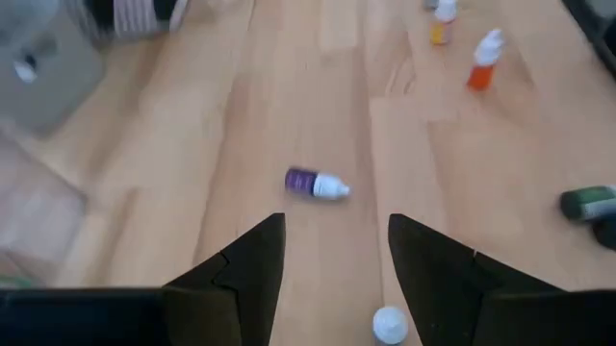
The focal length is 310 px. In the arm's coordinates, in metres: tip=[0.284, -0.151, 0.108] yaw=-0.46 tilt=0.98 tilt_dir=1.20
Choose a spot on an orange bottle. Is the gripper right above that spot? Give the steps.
Orange bottle: pixel (488, 51)
Where the gripper would land: (351, 309)
Gap right in the image ≈ 0.124 m
Gap up in the image ≈ 0.175 m
Image right, in the arm's axes = (cos(yaw), sin(yaw)) = (cos(-0.46), sin(-0.46)) = (0.896, -0.444)
Image up, in the arm's axes = (-sin(yaw), cos(yaw)) = (0.444, 0.896)
Move = gap right × image right + gap up × image up = 0.124 × (0.896, -0.444) + 0.175 × (0.444, 0.896) = (0.189, 0.102) m
New position = tip + move = (0.284, -0.151) + (0.189, 0.102) = (0.473, -0.049) m
Distance to move = √(0.189² + 0.102²) = 0.215 m
Lined up (within 0.02 m)? 0.215 ≥ 0.02, so no
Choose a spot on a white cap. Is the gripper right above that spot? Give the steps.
White cap: pixel (390, 325)
Where the gripper would land: (351, 309)
Gap right in the image ≈ 0.020 m
Gap up in the image ≈ -0.017 m
Image right, in the arm's axes = (cos(yaw), sin(yaw)) = (cos(-0.46), sin(-0.46)) = (0.896, -0.444)
Image up, in the arm's axes = (-sin(yaw), cos(yaw)) = (0.444, 0.896)
Move = gap right × image right + gap up × image up = 0.020 × (0.896, -0.444) + (-0.017) × (0.444, 0.896) = (0.010, -0.024) m
New position = tip + move = (0.284, -0.151) + (0.010, -0.024) = (0.294, -0.175) m
Distance to move = √(0.010² + (-0.024)²) = 0.026 m
Lined up (within 0.02 m)? 0.026 ≥ 0.02, so no
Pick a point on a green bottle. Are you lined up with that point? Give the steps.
Green bottle: pixel (589, 202)
Where the gripper would land: (351, 309)
Gap right in the image ≈ 0.152 m
Gap up in the image ≈ 0.050 m
Image right, in the arm's axes = (cos(yaw), sin(yaw)) = (cos(-0.46), sin(-0.46)) = (0.896, -0.444)
Image up, in the arm's axes = (-sin(yaw), cos(yaw)) = (0.444, 0.896)
Move = gap right × image right + gap up × image up = 0.152 × (0.896, -0.444) + 0.050 × (0.444, 0.896) = (0.158, -0.023) m
New position = tip + move = (0.284, -0.151) + (0.158, -0.023) = (0.442, -0.174) m
Distance to move = √(0.158² + (-0.023)²) = 0.160 m
Lined up (within 0.02 m)? 0.160 ≥ 0.02, so no
